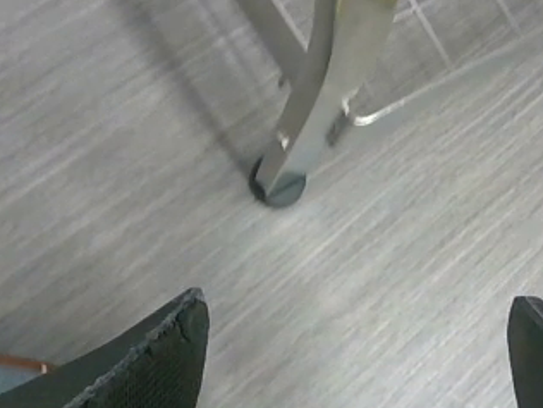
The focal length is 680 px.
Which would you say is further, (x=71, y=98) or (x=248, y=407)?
(x=71, y=98)

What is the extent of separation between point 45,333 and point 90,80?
0.339 ft

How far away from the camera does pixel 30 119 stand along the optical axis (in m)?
0.285

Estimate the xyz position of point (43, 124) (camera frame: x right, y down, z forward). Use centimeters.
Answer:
(-8.9, -3.1, 28.6)

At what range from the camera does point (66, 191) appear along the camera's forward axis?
0.919 ft

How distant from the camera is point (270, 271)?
283mm

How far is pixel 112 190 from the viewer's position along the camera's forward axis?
283 millimetres

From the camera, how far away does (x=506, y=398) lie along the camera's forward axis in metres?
0.283

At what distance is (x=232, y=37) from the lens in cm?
30.8

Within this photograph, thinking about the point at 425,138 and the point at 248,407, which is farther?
the point at 425,138

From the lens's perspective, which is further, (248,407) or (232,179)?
(232,179)

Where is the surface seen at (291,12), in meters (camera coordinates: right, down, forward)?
(0.010, -0.088, 0.315)

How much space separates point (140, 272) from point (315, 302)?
2.80 inches

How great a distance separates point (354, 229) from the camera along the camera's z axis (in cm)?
29.3

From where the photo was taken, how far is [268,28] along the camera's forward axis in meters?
0.308

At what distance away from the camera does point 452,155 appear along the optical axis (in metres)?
0.309

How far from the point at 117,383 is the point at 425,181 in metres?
0.228

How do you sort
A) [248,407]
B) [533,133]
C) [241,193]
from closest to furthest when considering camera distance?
1. [248,407]
2. [241,193]
3. [533,133]

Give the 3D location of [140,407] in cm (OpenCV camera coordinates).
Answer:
(-2.0, 3.1, 10.7)

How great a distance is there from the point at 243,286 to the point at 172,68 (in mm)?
99

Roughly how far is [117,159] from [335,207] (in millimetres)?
92

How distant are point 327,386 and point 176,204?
97mm

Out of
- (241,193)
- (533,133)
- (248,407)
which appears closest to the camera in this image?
(248,407)
